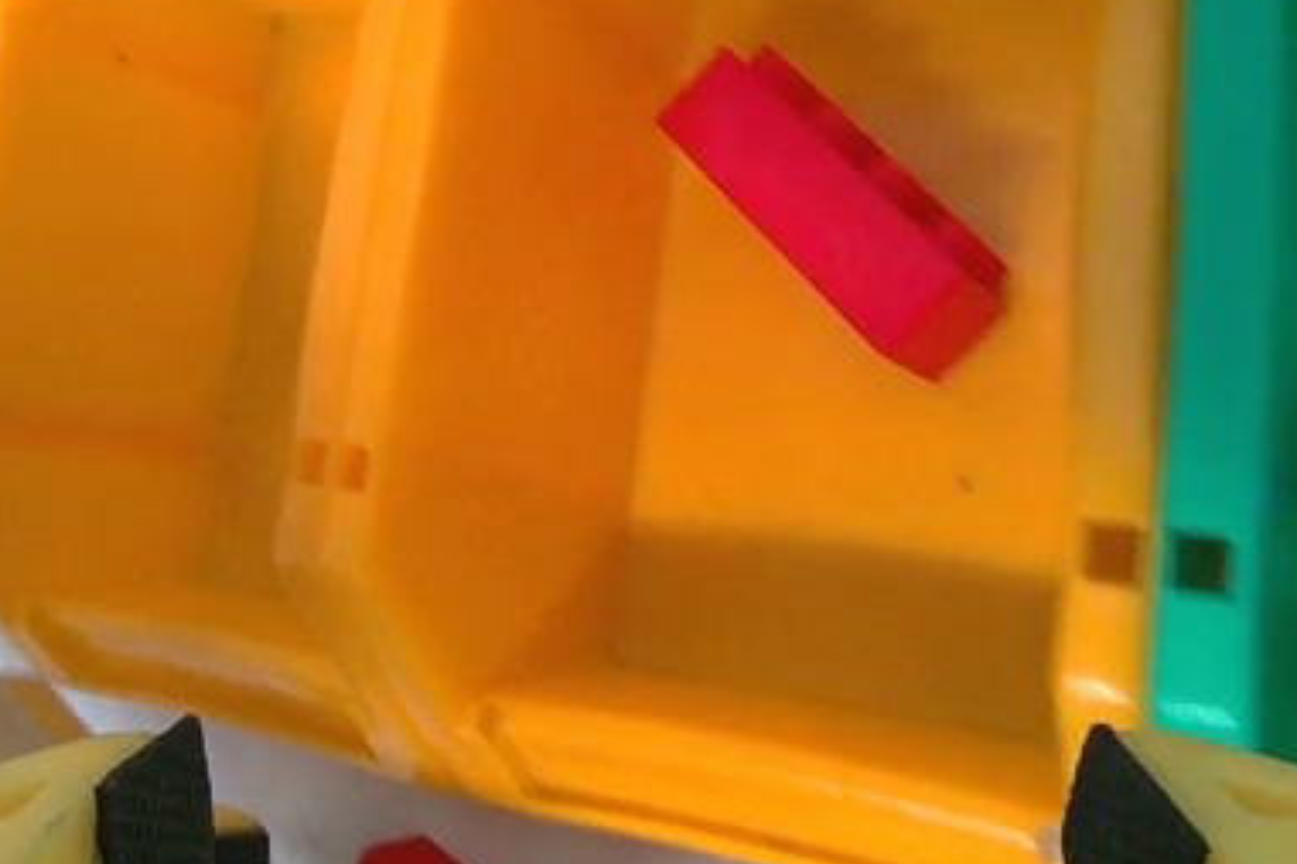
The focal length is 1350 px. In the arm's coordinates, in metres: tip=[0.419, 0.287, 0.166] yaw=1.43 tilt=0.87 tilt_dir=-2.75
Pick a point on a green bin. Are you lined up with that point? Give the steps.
Green bin: pixel (1240, 145)
Where the gripper would land, going straight down: (1104, 721)
Error right in the picture ~ 0.037 m
Error up in the picture ~ 0.066 m
Picture right, in the arm's axes = (cos(yaw), sin(yaw)) = (cos(1.43), sin(1.43)) = (0.140, 0.990)
Picture up, in the arm's axes = (-sin(yaw), cos(yaw)) = (-0.990, 0.140)
Move = error right * picture right + error up * picture up = 0.037 * (0.140, 0.990) + 0.066 * (-0.990, 0.140) = (-0.060, 0.046) m
New position = tip + move = (0.419, 0.287) + (-0.060, 0.046) = (0.359, 0.333) m
Distance to move = sqrt((-0.060)**2 + 0.046**2) = 0.076 m
Lined up (within 0.02 m)? 0.076 >= 0.02, so no
